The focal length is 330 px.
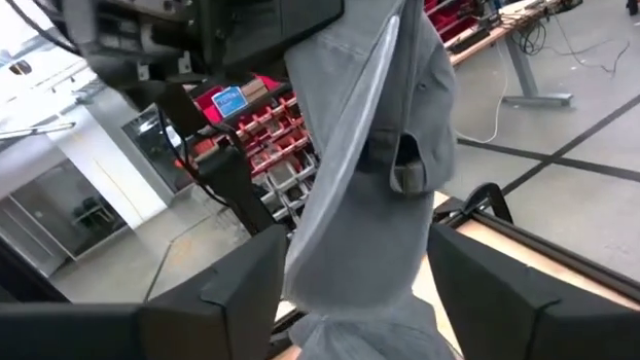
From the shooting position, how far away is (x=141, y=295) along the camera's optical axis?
365.1 centimetres

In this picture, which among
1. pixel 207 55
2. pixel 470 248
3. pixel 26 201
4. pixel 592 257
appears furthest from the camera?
pixel 26 201

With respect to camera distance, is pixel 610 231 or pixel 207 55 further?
pixel 610 231

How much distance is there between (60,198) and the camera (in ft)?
16.070

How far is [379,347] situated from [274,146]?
1.986m

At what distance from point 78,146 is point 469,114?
530.5 cm

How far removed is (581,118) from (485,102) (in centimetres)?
109.7

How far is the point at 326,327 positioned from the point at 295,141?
76.06 inches

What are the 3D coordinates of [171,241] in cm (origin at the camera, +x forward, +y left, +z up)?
(485.5, 218.3, -89.7)

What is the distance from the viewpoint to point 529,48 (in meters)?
2.685

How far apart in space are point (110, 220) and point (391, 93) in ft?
20.165

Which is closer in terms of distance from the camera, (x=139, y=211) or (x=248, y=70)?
(x=248, y=70)

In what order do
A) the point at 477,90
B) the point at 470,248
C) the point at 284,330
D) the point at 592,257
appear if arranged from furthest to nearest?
the point at 477,90 → the point at 592,257 → the point at 284,330 → the point at 470,248

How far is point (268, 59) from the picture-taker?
198mm

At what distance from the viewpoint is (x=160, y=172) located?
216.87 inches

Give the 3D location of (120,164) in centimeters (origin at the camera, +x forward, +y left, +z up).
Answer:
(513.8, 309.9, 25.0)

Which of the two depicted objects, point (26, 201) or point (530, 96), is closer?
point (530, 96)

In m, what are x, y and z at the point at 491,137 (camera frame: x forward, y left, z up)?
(2.694, -1.406, 0.351)

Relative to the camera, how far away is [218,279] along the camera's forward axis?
0.069 metres

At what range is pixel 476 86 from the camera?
12.338ft

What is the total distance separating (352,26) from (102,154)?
5.874 m

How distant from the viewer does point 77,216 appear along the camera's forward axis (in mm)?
5029

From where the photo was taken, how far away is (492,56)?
14.244 ft
